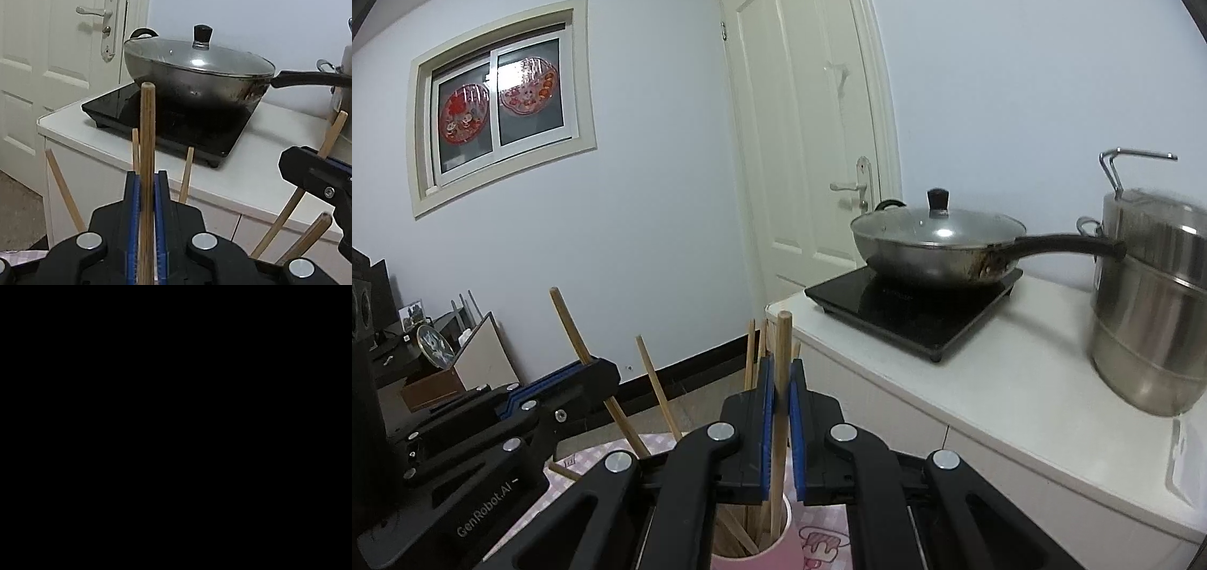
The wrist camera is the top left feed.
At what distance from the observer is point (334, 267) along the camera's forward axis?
40.5cm

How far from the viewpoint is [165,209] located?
0.315 feet

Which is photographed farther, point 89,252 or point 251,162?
point 251,162

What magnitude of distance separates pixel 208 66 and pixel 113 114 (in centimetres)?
20.5

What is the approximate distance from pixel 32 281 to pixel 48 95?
48.79 inches

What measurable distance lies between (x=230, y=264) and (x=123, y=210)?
0.039 meters

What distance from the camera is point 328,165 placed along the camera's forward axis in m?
0.138

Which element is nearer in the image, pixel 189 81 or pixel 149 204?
pixel 149 204

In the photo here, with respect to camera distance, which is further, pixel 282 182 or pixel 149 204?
pixel 282 182

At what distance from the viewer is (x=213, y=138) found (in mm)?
515

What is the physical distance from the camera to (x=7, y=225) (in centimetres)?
123.8

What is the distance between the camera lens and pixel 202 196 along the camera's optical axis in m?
0.454

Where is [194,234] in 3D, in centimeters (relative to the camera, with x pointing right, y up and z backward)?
(0.5, -2.6, -8.7)

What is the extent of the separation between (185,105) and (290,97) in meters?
0.400

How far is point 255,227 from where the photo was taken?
43.9 centimetres

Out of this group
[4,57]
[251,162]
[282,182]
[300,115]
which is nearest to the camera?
[282,182]

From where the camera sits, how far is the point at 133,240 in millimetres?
84

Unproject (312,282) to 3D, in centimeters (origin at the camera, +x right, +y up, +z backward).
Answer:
(3.3, -3.5, -6.5)

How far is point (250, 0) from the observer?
0.758 metres

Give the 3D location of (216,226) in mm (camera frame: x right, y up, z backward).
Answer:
(63, -129, -465)

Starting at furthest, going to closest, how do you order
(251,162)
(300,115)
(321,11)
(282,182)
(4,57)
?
(4,57)
(300,115)
(321,11)
(251,162)
(282,182)

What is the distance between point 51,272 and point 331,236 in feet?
1.386

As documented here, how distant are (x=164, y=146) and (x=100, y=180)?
127mm
